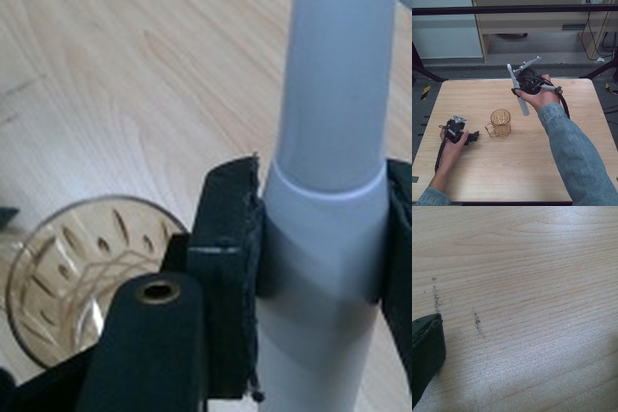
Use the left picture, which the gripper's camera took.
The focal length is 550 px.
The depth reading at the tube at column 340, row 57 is 71mm.
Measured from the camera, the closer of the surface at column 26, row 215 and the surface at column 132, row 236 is the surface at column 132, row 236.
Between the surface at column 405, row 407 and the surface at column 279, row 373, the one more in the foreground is the surface at column 279, row 373.
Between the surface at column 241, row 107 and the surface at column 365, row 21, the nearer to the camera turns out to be the surface at column 365, row 21.
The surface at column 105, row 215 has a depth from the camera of 256mm.
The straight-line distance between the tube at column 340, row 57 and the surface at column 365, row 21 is 6mm.
